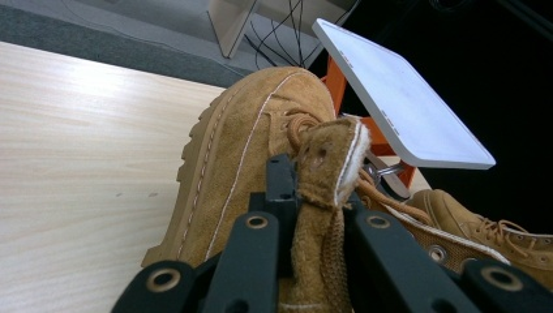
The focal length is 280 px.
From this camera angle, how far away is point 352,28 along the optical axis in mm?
1349

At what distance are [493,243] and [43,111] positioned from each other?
640 millimetres

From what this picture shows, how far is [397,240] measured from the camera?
0.209ft

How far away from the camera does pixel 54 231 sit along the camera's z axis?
23.8 cm

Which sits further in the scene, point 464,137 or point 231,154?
point 464,137

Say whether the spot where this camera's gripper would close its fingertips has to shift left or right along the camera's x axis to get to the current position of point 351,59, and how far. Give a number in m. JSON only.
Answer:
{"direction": "right", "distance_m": 0.089}

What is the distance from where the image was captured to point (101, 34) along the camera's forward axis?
4.373 feet

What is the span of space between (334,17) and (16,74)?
1696mm

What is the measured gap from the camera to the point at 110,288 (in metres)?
0.233

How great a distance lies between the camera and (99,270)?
0.237m

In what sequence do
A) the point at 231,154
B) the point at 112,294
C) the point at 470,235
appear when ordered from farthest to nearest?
1. the point at 470,235
2. the point at 112,294
3. the point at 231,154

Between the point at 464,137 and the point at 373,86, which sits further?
the point at 464,137

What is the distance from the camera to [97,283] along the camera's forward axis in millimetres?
231

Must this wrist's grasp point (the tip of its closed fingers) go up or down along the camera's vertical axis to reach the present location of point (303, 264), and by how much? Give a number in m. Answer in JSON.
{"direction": "down", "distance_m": 0.022}

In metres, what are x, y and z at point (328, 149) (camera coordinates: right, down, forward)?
(0.016, -0.002, 0.090)

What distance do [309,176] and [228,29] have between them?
182.6 cm

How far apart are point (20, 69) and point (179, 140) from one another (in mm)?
185

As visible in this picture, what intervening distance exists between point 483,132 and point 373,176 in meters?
0.910

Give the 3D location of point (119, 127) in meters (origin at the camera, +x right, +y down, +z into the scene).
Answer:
(-0.185, -0.035, 0.333)

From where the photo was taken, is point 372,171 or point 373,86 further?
point 372,171

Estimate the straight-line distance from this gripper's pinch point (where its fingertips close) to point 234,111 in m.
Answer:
0.068

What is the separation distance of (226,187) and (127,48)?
4.955 feet

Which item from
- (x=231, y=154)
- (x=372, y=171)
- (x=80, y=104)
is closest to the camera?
(x=231, y=154)

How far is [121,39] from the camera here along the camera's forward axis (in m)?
1.382

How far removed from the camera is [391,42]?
1.262m

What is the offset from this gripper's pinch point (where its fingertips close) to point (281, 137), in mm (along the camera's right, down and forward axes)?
(-7, -17, 34)

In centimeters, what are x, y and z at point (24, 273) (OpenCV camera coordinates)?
(-19.1, 8.8, 21.3)
